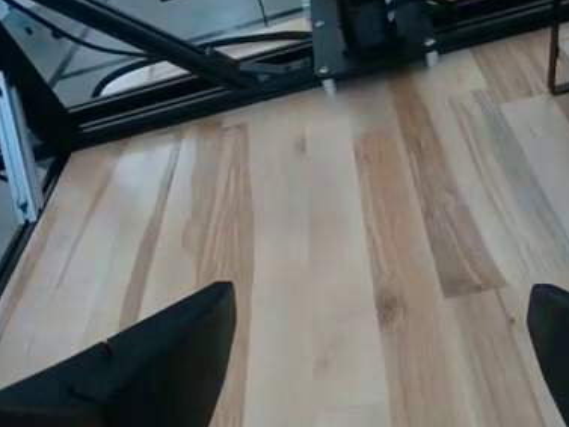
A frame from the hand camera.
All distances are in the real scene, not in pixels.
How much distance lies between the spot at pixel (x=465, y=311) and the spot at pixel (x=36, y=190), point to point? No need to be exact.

436 millimeters

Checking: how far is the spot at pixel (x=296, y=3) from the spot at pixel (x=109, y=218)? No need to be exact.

420 millimeters

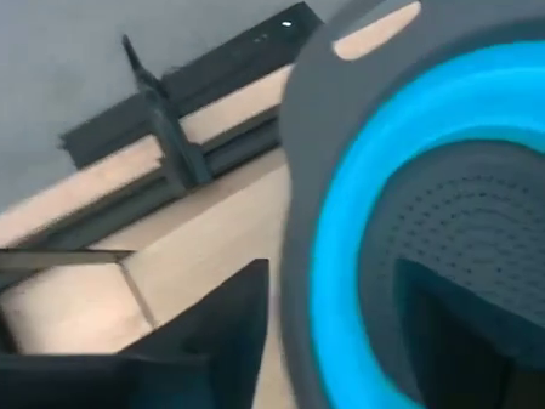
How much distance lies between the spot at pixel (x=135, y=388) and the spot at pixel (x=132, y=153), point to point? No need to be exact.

230 millimeters

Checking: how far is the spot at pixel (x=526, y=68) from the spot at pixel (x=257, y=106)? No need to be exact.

156 millimeters

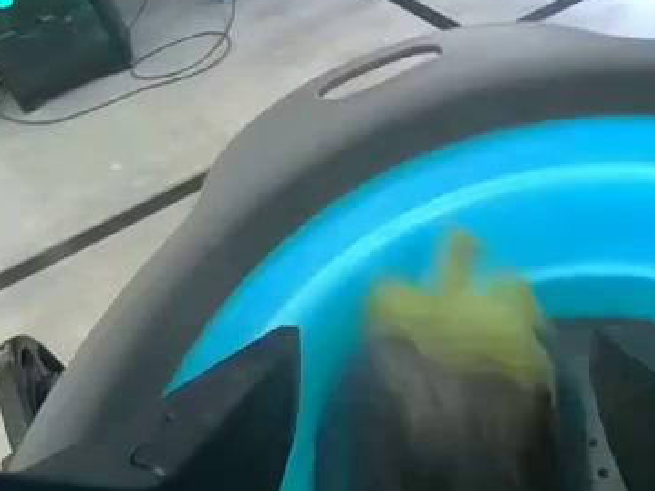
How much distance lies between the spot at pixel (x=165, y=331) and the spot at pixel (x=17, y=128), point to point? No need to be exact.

2543 millimeters

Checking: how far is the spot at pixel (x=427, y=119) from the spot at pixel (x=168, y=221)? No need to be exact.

1677 millimeters

